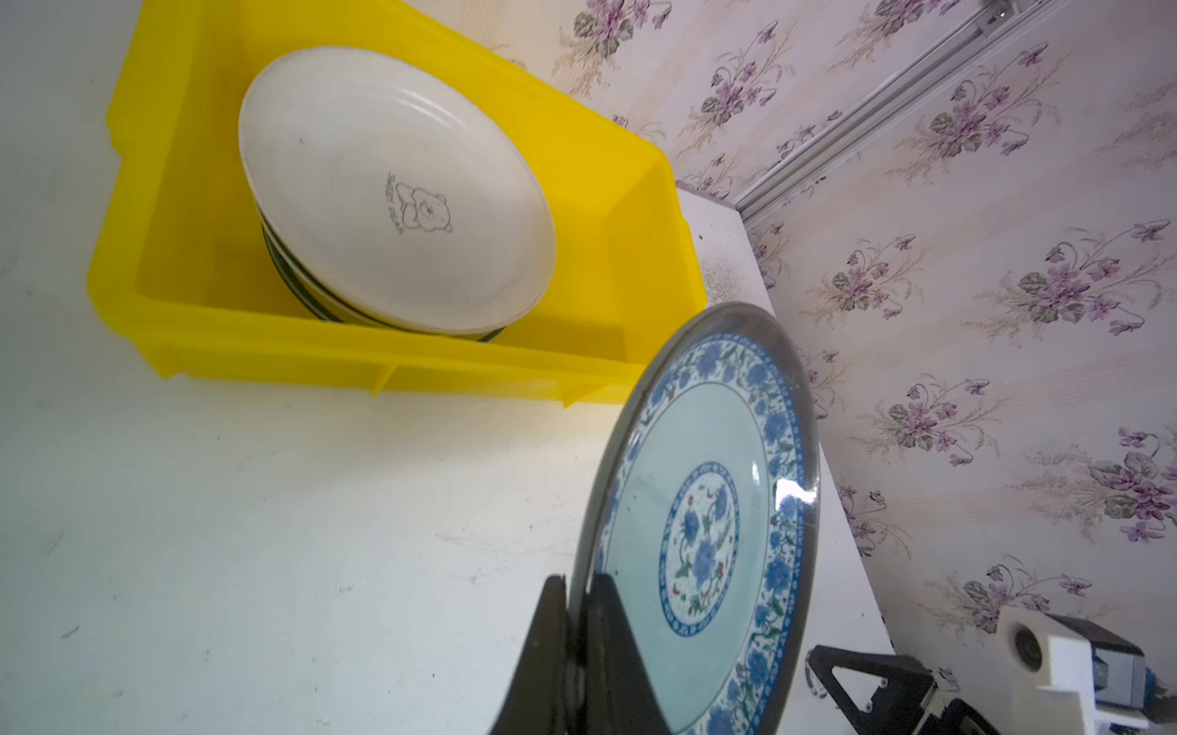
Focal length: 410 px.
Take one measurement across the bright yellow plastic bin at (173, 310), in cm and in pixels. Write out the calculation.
Actual size ≈ 37.5 cm
Edges: (119, 177), (681, 218)
Apparent size = √((681 - 119)² + (218 - 177)²) = 563 px
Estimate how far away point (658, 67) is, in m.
0.495
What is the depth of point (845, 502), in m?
0.674
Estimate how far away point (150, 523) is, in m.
0.198
